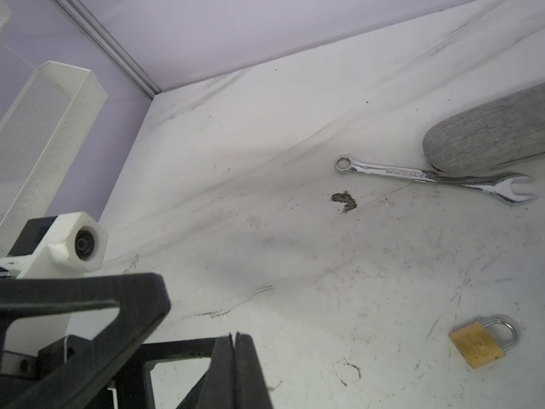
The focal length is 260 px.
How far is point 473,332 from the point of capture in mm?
241

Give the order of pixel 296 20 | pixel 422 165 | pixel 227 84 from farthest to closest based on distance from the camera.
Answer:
pixel 227 84
pixel 296 20
pixel 422 165

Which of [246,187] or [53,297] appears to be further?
[246,187]

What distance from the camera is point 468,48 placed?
357 millimetres

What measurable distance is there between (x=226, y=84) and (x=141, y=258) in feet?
1.212

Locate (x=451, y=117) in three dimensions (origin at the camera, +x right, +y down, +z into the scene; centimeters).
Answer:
(17.7, -8.3, 29.9)

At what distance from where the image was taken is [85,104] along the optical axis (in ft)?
1.384

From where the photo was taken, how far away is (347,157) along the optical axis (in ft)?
1.158

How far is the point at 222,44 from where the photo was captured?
0.538 m

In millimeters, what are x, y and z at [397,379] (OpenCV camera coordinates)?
(105, 143, 255)

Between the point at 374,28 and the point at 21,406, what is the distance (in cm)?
54.0

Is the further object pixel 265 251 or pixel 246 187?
pixel 246 187

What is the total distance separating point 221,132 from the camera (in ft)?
1.609

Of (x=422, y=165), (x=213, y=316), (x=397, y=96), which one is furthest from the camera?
(x=397, y=96)

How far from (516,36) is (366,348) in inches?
14.23

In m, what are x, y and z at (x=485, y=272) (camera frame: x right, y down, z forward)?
(0.181, 0.055, 0.263)

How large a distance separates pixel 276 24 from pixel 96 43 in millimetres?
433

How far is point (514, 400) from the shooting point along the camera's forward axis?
0.746ft

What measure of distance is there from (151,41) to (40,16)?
21.6 cm

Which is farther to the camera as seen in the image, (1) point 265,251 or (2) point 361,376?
(1) point 265,251

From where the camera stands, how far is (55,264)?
0.143 metres

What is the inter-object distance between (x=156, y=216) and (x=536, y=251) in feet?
1.590

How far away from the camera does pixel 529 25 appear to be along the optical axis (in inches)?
13.32
